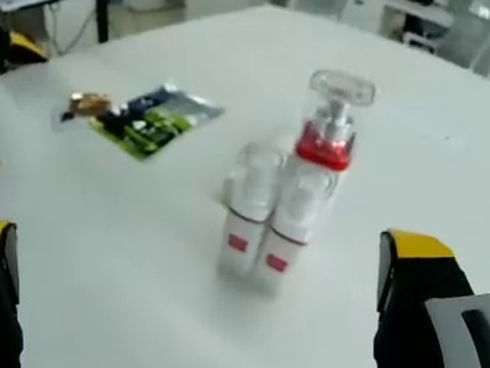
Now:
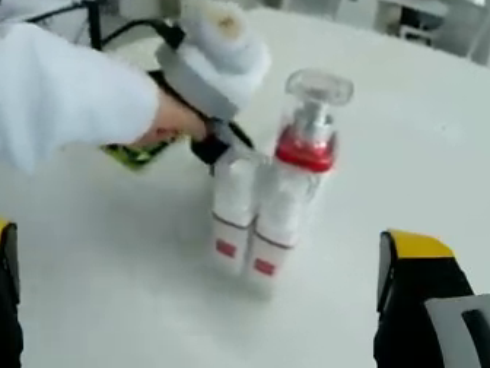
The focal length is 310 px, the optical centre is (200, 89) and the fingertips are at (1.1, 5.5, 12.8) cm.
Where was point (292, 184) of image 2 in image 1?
[311, 181]
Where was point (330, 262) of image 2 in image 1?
[336, 260]
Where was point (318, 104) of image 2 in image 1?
[341, 103]
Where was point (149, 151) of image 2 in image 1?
[157, 142]
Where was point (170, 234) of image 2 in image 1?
[178, 227]
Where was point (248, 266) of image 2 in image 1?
[259, 262]
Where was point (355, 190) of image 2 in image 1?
[363, 192]
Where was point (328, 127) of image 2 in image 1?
[349, 127]
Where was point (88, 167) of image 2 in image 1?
[94, 155]
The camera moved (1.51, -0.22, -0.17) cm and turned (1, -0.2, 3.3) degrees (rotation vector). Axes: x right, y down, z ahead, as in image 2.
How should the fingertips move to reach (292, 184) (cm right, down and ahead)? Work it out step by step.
Same point in image 1: (311, 181)
Lens distortion: too large to triangulate
Depth by eye ≈ 15.9 cm
Right of the camera ≈ 5.0 cm
Down from the camera ≈ 5.2 cm
From the fingertips = (right, down, depth) - fingertips = (5.0, 5.2, 15.9) - (1.1, 5.5, 12.8) = (3.9, -0.3, 3.1) cm
Between the fingers? no
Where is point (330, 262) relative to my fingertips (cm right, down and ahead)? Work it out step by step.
Same point in image 1: (336, 260)
Lens distortion: too large to triangulate
Depth by eye ≈ 22.5 cm
Right of the camera ≈ 11.5 cm
Down from the camera ≈ 15.2 cm
From the fingertips = (right, down, depth) - fingertips = (11.5, 15.2, 22.5) - (1.1, 5.5, 12.8) = (10.4, 9.7, 9.7) cm
Between the fingers? no
